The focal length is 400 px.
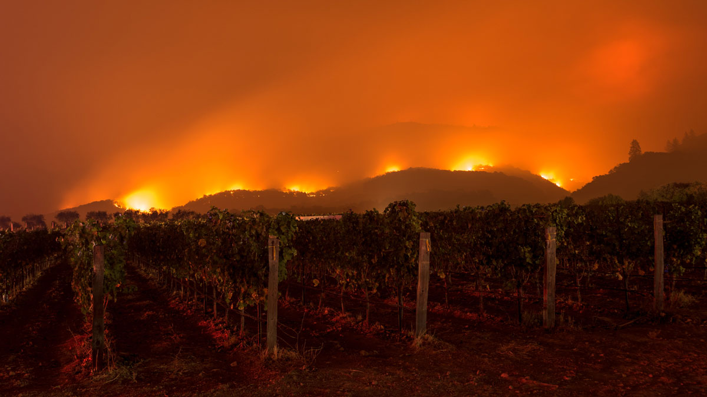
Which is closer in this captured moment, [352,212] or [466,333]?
[466,333]

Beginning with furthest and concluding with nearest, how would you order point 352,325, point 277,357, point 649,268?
point 649,268, point 352,325, point 277,357

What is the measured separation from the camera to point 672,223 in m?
13.7

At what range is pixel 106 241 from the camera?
981 centimetres

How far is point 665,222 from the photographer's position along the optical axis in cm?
1113

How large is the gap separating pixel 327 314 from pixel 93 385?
25.5 ft

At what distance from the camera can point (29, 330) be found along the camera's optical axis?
13.0 m

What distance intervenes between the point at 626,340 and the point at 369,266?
20.4 feet

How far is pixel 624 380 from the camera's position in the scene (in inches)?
267

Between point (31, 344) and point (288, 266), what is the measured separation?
1049 centimetres

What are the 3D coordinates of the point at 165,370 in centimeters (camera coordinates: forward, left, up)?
(816, 381, -349)

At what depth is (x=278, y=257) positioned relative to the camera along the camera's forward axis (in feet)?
28.3

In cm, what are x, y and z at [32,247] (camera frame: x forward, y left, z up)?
(2803, 2232, -340)

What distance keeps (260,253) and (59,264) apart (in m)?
48.2

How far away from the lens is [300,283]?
20562mm

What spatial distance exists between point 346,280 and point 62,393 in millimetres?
8273

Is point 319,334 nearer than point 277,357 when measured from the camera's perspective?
No

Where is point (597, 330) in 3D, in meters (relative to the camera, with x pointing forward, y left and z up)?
(9.94, -6.02, -3.25)

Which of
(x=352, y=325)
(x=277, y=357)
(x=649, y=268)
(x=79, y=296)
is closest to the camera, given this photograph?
(x=277, y=357)

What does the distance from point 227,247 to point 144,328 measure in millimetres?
5197

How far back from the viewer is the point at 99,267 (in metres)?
7.95

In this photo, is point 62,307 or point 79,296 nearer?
point 79,296

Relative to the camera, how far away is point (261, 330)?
9.82 m
